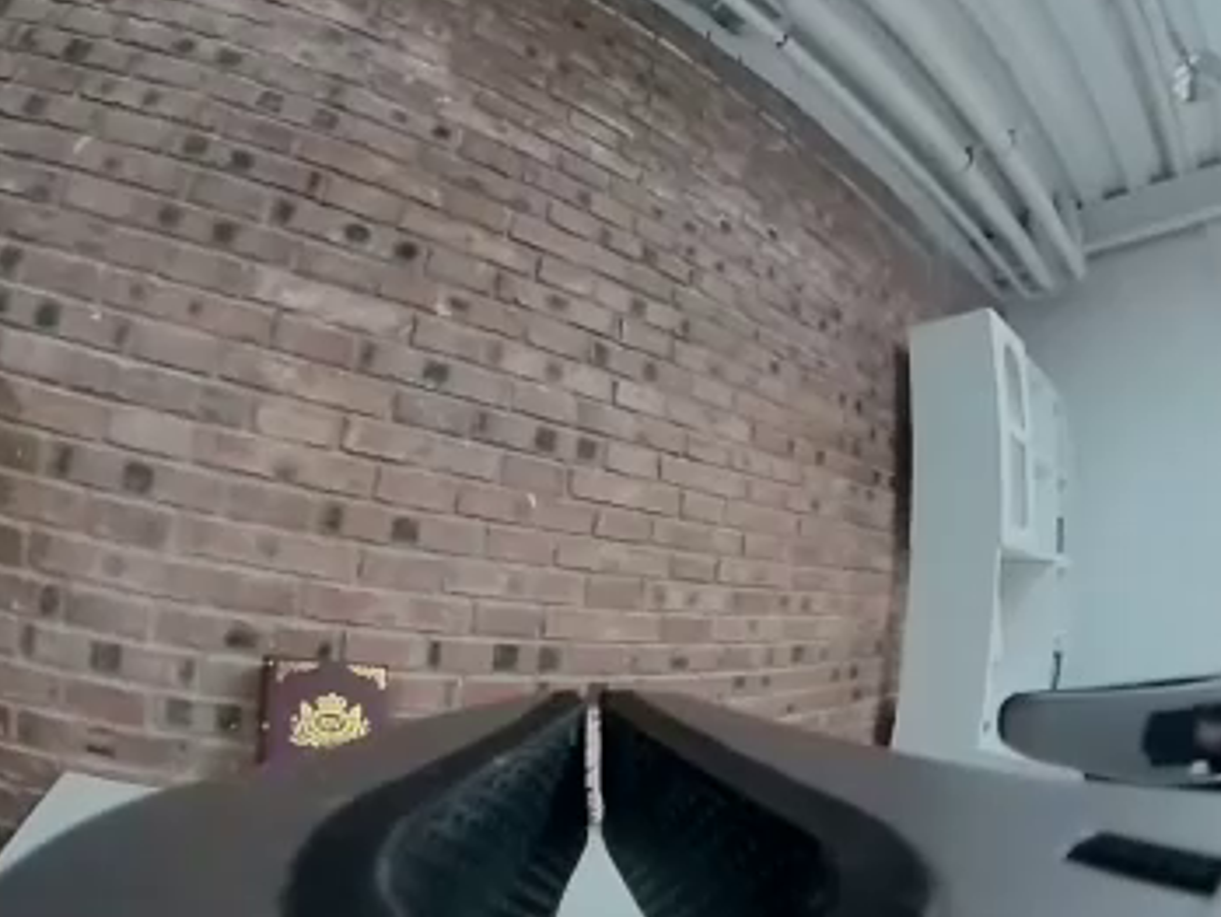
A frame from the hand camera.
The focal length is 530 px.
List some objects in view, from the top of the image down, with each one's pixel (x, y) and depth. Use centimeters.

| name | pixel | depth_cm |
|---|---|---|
| white cabinet | [991, 439] | 117.7 |
| dark red passport | [306, 705] | 56.4 |

